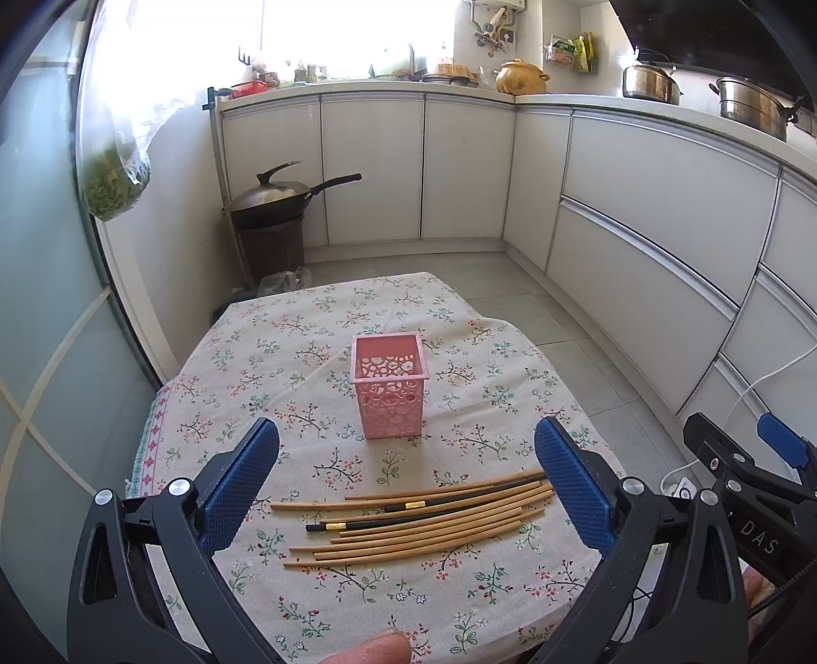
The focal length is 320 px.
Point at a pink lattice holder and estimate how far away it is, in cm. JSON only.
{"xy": [381, 404], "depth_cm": 32.3}
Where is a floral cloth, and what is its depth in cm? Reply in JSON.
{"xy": [486, 600], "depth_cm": 20.3}
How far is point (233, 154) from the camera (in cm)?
93.4
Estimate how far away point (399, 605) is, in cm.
20.3
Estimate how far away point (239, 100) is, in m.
0.81
